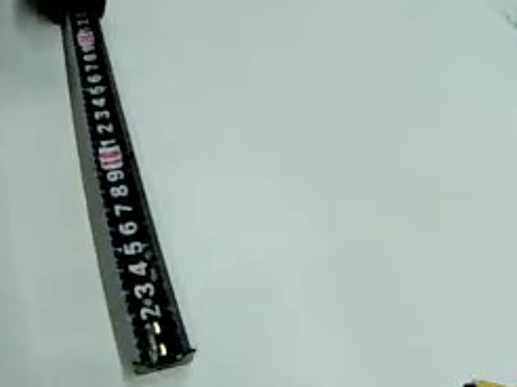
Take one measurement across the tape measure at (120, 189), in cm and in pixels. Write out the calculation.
Actual size ~ 2.6 cm
Edges: (88, 199), (141, 184)
Size in the image = sqrt((141 - 88)**2 + (199 - 184)**2) = 55 px
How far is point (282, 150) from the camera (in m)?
0.240
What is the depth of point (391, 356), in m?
0.179
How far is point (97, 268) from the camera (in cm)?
19.1
